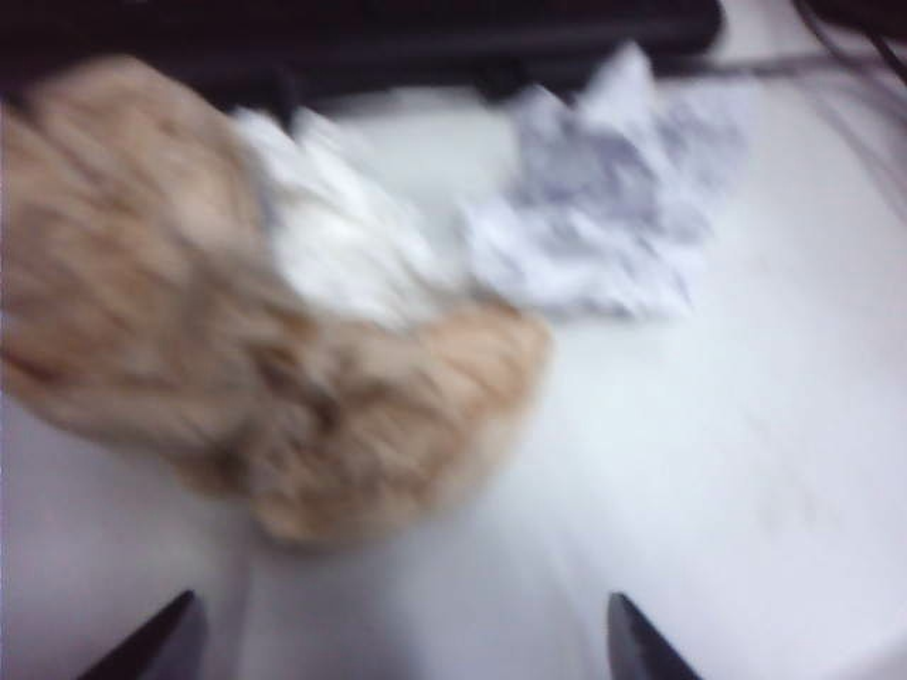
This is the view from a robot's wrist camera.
### how far in front of the tool tip is the tan ball at pixel (255, 354), along the approach
(in cm) Roughly is fine.
About 2 cm

### how far left right up down to get on the tan ball at pixel (255, 354)
(in cm) Roughly is fine.
2 cm to the left, then 3 cm up

